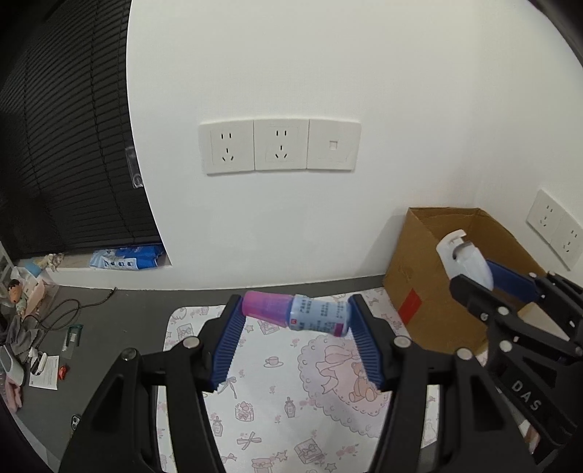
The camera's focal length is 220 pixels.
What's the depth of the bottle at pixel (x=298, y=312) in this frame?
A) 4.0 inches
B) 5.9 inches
A) 4.0 inches
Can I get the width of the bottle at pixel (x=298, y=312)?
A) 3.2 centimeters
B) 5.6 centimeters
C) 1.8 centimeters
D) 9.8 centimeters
C) 1.8 centimeters
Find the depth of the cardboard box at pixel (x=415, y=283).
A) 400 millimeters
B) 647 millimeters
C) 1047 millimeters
A) 400 millimeters
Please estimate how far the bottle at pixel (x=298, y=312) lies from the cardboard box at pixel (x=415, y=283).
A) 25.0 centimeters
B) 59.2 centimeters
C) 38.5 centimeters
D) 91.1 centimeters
C) 38.5 centimeters
